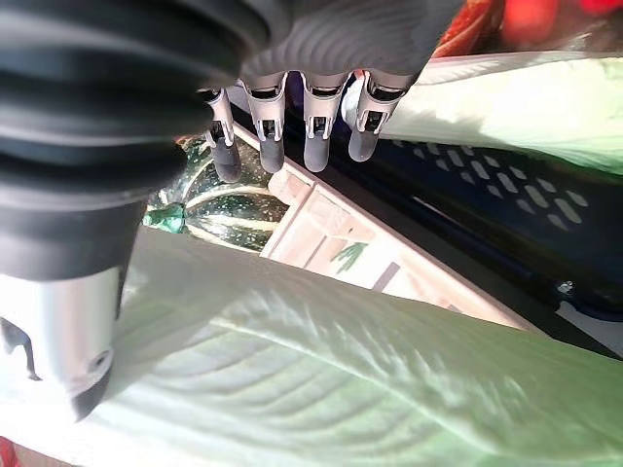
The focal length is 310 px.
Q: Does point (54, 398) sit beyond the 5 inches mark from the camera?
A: no
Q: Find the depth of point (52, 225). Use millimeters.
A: 51 millimeters
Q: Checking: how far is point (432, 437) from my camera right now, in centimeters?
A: 9.6 centimeters
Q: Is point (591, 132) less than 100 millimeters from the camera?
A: no
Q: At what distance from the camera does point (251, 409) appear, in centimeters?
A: 9.6 centimeters
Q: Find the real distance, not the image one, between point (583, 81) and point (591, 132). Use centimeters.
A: 4.1 centimeters
